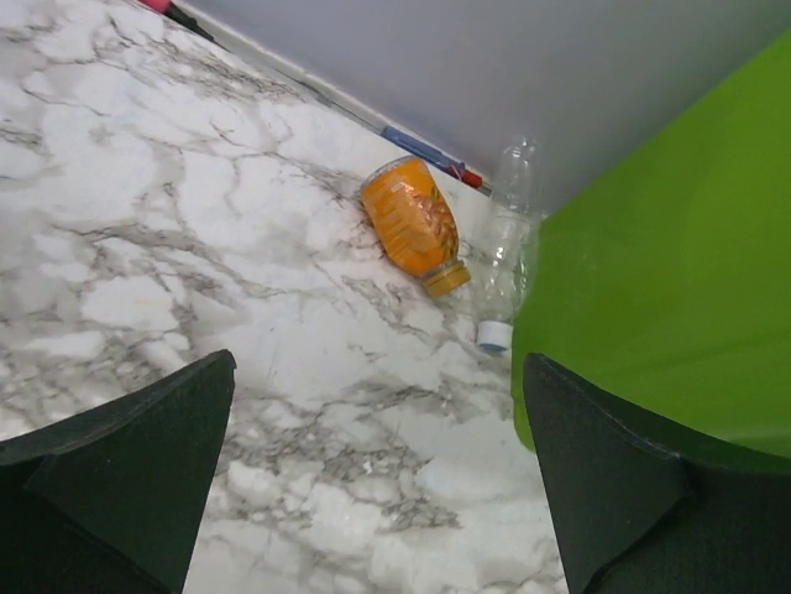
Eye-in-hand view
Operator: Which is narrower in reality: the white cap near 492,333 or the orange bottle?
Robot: The white cap.
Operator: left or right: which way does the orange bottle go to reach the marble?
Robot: Left.
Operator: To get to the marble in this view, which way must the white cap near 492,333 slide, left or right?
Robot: Left.
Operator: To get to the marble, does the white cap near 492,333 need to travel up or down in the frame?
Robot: Up.
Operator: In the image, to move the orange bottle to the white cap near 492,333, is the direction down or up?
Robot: Down.
